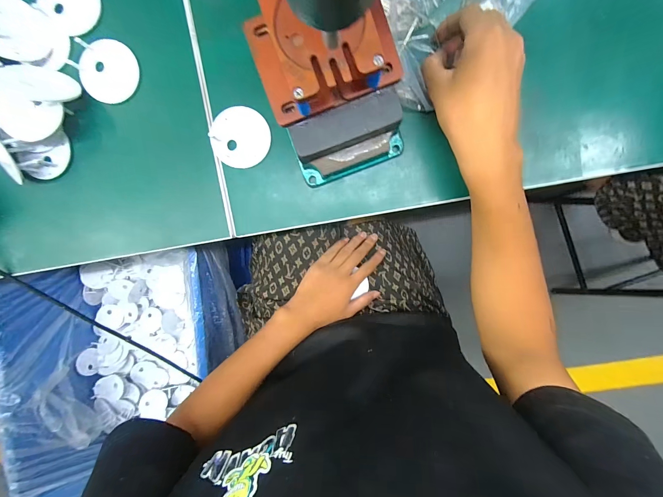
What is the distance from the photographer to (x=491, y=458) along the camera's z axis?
0.701 feet

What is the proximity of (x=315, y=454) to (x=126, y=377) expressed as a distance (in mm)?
700

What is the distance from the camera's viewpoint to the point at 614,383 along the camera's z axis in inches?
45.02

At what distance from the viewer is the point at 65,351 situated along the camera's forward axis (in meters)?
0.60

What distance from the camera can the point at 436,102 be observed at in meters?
0.26

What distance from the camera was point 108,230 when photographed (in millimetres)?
325

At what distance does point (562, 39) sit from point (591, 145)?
110 millimetres

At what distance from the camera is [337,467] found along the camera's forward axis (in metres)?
0.22

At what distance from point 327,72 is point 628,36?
12.62 inches

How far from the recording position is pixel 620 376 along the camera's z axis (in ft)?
3.67

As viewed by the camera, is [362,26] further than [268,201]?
No

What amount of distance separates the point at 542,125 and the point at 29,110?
52.8 centimetres

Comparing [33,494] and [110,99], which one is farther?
[33,494]

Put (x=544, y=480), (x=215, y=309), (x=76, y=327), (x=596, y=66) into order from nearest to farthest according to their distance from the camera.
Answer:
(x=544, y=480), (x=596, y=66), (x=215, y=309), (x=76, y=327)

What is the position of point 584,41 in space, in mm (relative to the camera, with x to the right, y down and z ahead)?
(253, -207, 290)

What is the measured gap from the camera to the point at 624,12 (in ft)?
0.93

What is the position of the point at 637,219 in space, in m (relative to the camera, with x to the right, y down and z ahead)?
(0.574, -0.055, 0.542)

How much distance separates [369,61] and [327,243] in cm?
28.7

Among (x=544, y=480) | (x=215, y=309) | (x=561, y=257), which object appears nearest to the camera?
(x=544, y=480)

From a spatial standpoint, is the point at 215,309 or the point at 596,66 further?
the point at 215,309

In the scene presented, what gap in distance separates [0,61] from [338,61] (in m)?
0.34

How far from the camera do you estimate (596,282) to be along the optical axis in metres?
0.93

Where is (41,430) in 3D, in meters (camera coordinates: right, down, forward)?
(-0.567, 0.355, 0.565)
